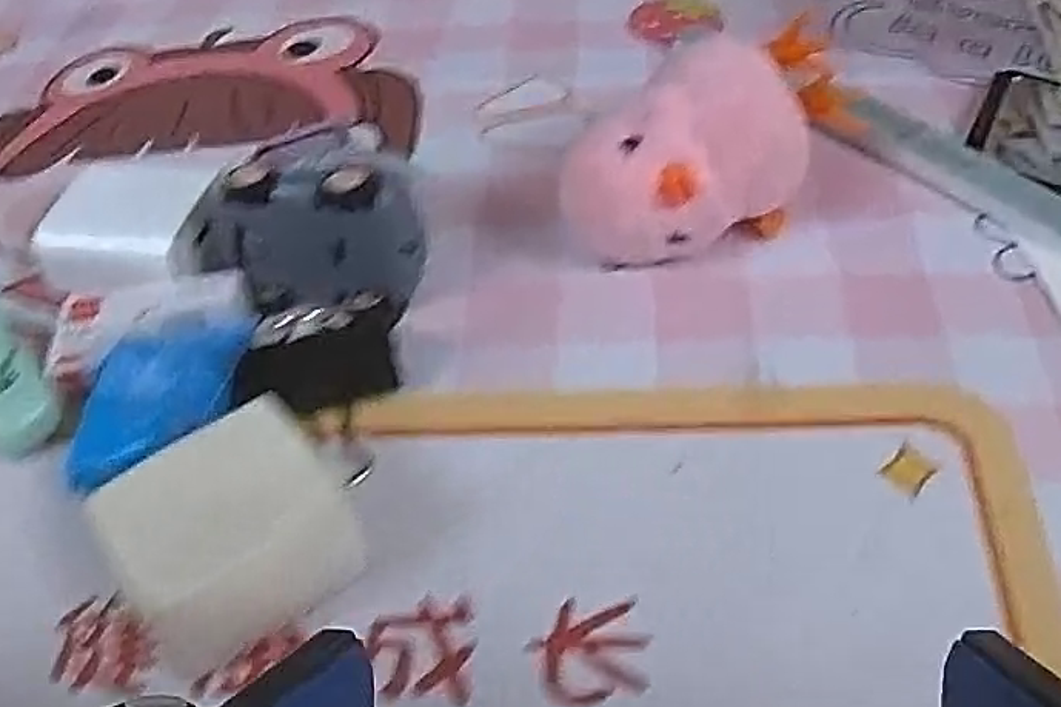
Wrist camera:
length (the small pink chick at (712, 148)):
7.3 cm
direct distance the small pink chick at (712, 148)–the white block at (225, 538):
16.6 cm
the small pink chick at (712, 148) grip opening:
4.6 cm
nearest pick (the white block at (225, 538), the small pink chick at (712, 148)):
The white block
